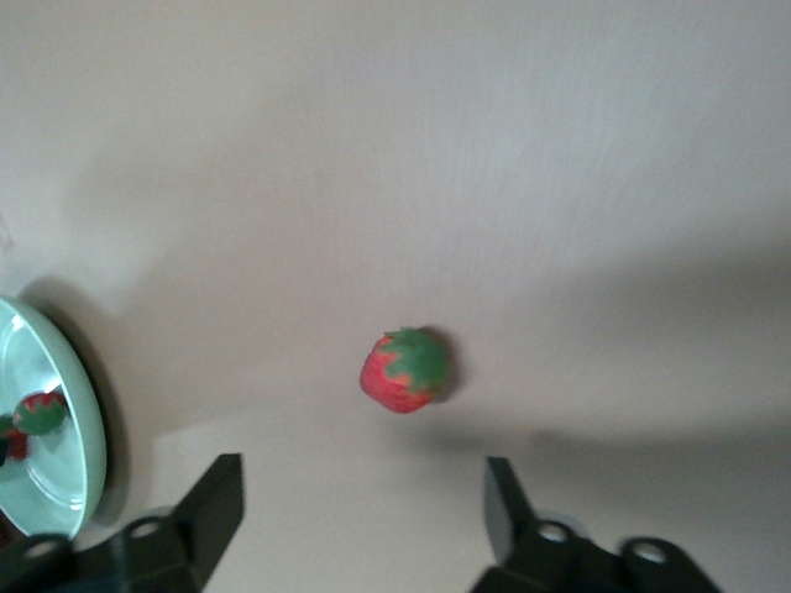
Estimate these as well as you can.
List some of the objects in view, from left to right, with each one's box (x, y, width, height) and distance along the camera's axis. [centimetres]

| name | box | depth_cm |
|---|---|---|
| light green bowl | [0, 298, 106, 239] | 37.4 |
| red strawberry | [0, 415, 27, 46] | 36.7 |
| red strawberry | [14, 392, 54, 43] | 33.9 |
| red strawberry | [360, 327, 90, 87] | 18.4 |

